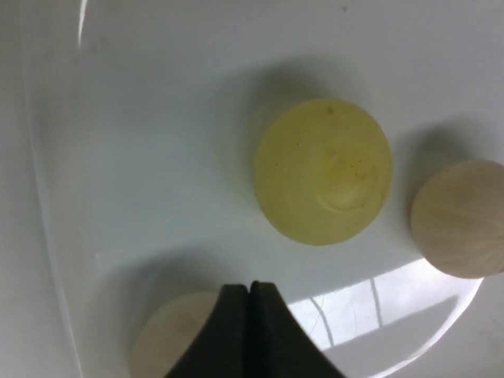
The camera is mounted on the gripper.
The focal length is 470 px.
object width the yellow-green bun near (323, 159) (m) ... 0.051
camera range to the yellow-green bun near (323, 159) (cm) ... 16.2
